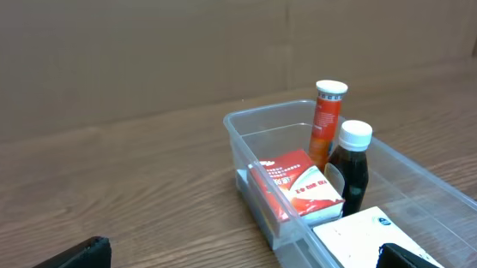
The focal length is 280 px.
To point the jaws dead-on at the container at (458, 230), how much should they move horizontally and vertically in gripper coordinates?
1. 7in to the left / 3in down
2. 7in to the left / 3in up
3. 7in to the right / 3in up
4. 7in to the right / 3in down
4.

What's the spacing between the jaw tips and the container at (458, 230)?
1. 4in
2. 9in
2.

